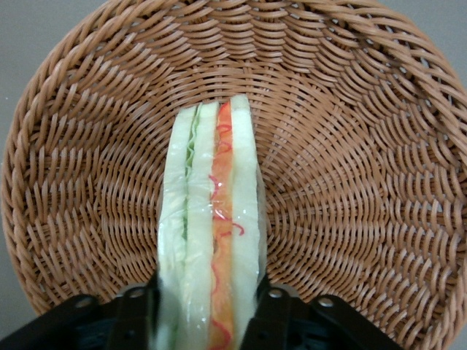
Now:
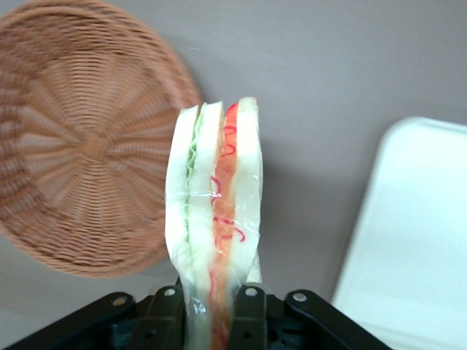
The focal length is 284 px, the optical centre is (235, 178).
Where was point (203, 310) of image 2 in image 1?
moved
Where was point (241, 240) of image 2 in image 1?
moved
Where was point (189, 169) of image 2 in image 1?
moved
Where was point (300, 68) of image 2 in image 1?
out of view
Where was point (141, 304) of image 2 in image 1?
on the gripper
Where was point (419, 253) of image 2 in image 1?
out of view
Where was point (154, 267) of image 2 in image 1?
out of view
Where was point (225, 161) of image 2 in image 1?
moved
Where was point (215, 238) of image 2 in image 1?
moved
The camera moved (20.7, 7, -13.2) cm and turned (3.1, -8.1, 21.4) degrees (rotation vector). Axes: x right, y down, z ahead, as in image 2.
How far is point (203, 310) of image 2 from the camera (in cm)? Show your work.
In image 1: it moved, so can't triangulate
Depth by eye ≈ 11.9 cm
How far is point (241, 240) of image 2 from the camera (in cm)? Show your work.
In image 1: it moved, so can't triangulate
Depth by eye ≈ 13.0 cm
